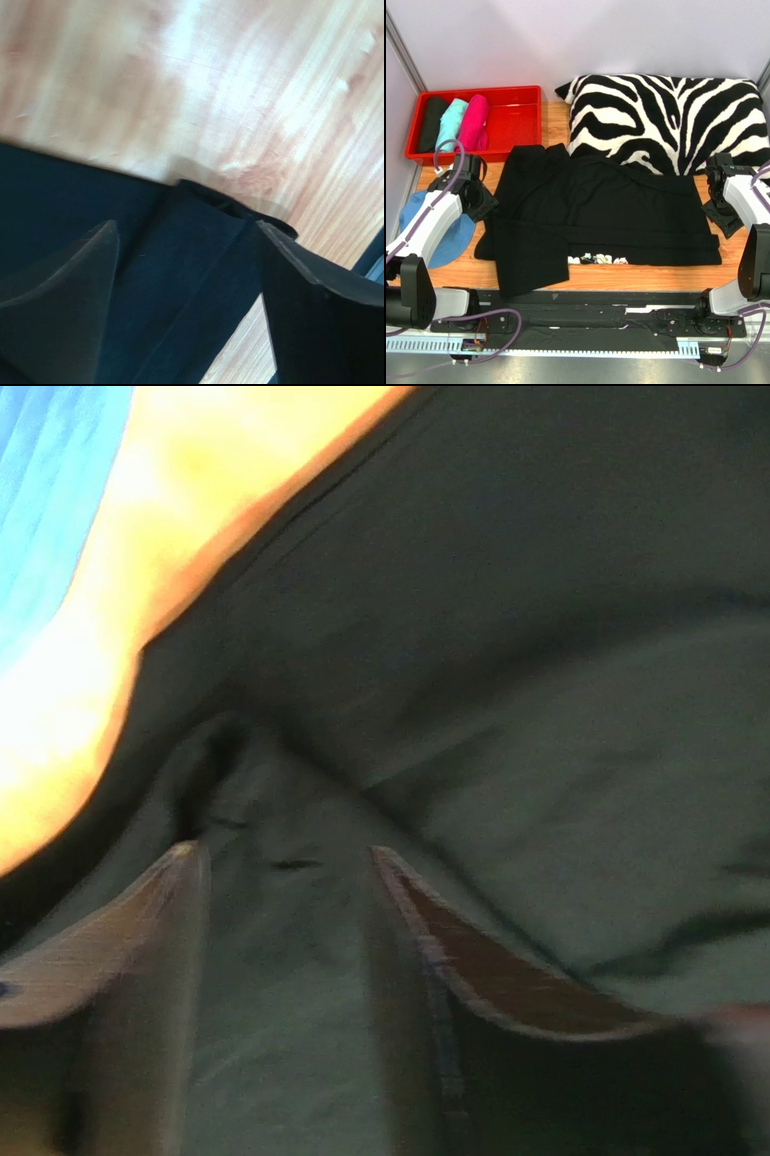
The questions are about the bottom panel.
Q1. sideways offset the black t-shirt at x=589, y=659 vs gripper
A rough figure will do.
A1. Roughly 10 cm right.

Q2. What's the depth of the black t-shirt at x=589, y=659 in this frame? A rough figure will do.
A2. Estimated at 23 cm.

